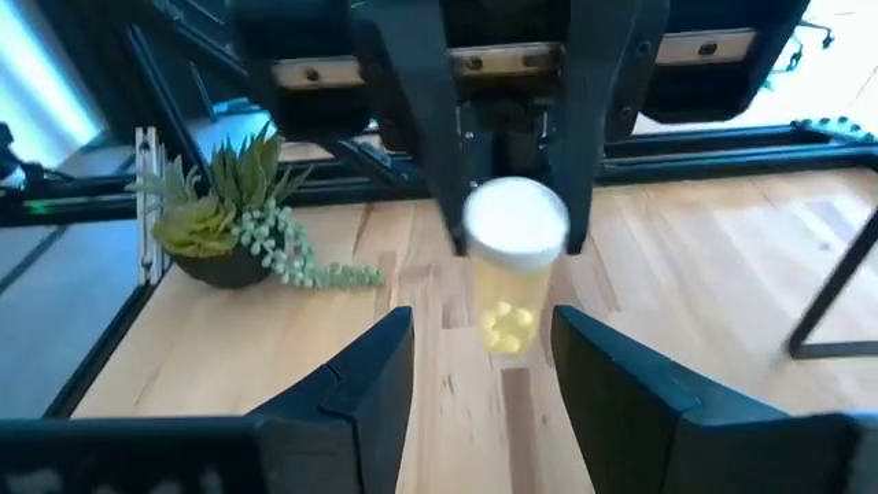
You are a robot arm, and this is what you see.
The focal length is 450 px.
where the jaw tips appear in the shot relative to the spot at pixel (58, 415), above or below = above
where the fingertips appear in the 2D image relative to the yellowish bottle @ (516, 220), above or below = below
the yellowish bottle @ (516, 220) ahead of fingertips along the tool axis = 0.013 meters
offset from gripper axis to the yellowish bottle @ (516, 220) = right: 0.007 meters and up: 0.022 meters
